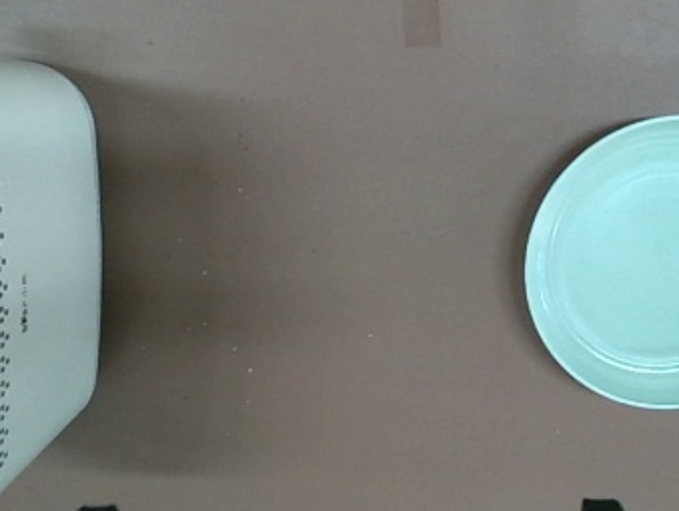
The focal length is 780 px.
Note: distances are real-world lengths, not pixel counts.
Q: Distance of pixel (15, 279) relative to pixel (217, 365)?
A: 7 inches.
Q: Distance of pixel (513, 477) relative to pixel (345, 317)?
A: 7 inches.
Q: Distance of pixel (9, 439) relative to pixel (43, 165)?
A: 6 inches.
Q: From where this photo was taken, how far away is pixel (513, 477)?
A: 22 inches.
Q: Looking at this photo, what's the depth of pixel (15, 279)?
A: 16 inches.
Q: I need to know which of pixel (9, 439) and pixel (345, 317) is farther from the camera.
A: Pixel (345, 317).
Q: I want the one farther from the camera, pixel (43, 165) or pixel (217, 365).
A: Pixel (217, 365).
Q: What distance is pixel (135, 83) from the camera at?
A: 20 inches.
